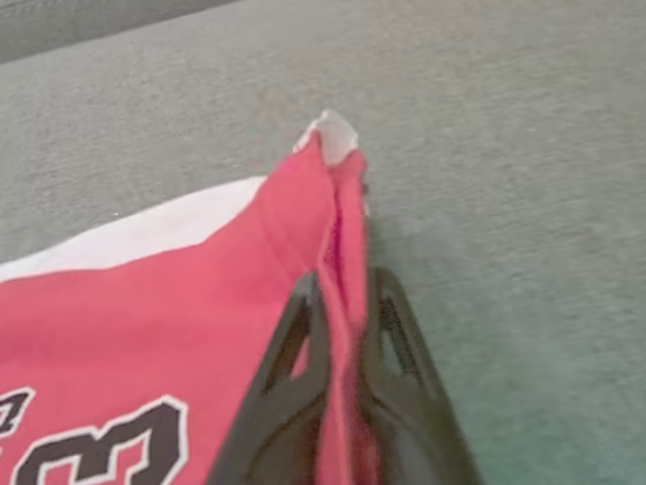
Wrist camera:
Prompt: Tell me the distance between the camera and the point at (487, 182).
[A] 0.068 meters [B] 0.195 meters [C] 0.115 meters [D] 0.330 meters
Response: [B] 0.195 meters

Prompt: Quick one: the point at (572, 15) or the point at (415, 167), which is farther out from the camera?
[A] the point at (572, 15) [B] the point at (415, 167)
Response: [A] the point at (572, 15)

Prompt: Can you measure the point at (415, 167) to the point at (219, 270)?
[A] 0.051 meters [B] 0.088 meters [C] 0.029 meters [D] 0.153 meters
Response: [B] 0.088 meters

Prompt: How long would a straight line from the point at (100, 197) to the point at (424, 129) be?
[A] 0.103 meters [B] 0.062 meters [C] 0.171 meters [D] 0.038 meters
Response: [A] 0.103 meters

